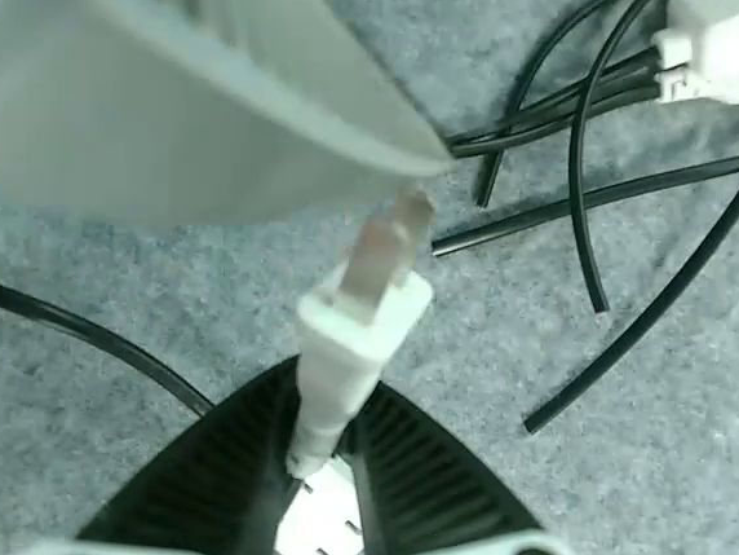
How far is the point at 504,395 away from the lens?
0.649 feet

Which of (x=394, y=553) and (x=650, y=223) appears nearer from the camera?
(x=394, y=553)

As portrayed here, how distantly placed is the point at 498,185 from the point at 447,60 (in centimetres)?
4.2

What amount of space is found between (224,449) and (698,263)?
16.1 cm

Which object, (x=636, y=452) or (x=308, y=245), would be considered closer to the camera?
(x=308, y=245)

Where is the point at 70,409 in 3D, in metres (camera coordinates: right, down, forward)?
(-0.095, 0.042, 0.185)

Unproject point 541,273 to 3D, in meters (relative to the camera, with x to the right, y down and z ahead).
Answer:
(0.057, -0.001, 0.192)

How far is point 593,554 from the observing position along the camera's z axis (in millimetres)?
210

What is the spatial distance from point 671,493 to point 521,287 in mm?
94

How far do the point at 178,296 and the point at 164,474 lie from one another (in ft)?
0.320

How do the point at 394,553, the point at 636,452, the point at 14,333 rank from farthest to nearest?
1. the point at 636,452
2. the point at 14,333
3. the point at 394,553

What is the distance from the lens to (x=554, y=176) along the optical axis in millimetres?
187

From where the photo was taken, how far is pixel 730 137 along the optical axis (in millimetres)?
191

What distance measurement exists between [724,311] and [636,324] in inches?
1.29

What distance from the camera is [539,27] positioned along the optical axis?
7.08 inches

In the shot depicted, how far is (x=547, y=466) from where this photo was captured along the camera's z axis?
0.203m

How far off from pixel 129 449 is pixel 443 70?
156 millimetres

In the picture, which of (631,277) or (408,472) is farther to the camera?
(631,277)

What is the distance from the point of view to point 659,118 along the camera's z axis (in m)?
0.188

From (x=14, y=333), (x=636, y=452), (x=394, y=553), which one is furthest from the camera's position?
(x=636, y=452)

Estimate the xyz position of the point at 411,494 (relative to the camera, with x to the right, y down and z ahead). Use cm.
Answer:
(0.7, 3.4, 9.3)

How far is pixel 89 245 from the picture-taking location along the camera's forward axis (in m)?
0.178

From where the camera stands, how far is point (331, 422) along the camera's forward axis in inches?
4.43
